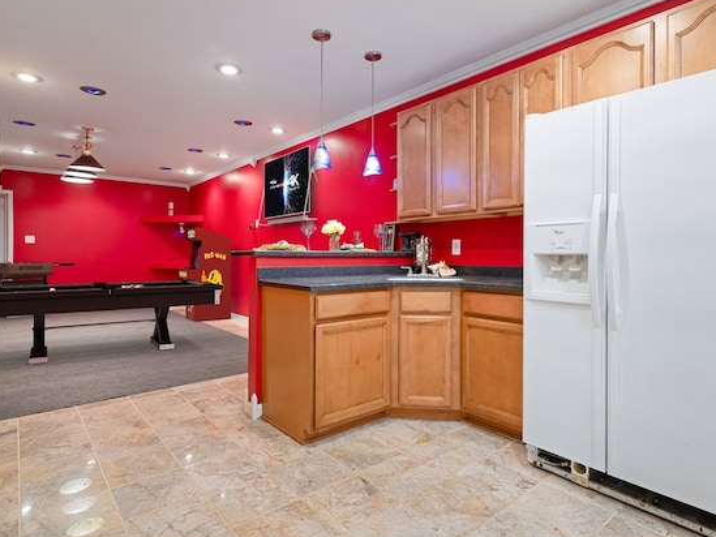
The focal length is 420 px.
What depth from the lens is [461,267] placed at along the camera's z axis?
3.44 meters

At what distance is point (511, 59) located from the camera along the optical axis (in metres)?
3.15

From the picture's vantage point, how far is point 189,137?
5.71m

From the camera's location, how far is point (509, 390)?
246 centimetres

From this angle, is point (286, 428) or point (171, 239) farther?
point (171, 239)

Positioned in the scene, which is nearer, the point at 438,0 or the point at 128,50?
the point at 438,0

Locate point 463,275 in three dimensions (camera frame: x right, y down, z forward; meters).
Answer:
(0.85, 0.06, 3.36)

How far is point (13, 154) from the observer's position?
677cm

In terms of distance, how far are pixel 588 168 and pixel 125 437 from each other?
2.94 meters

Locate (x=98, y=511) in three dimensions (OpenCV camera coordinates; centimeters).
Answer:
(-109, 103, 184)

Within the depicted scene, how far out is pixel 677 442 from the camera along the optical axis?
1.66m

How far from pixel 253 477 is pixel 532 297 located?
1.65 metres

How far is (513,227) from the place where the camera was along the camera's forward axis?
3.09 meters

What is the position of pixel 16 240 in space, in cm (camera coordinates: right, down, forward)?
(-599, -49, 763)

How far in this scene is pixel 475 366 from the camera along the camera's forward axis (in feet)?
8.68

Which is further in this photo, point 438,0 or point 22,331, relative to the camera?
point 22,331

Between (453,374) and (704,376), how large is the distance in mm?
1380

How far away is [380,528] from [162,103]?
4.41m

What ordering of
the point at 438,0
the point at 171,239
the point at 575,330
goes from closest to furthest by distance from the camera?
the point at 575,330, the point at 438,0, the point at 171,239

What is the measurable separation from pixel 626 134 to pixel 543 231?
544mm

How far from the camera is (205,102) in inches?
172

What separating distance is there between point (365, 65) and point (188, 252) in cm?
714

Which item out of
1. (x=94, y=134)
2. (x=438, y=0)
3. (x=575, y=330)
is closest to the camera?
(x=575, y=330)
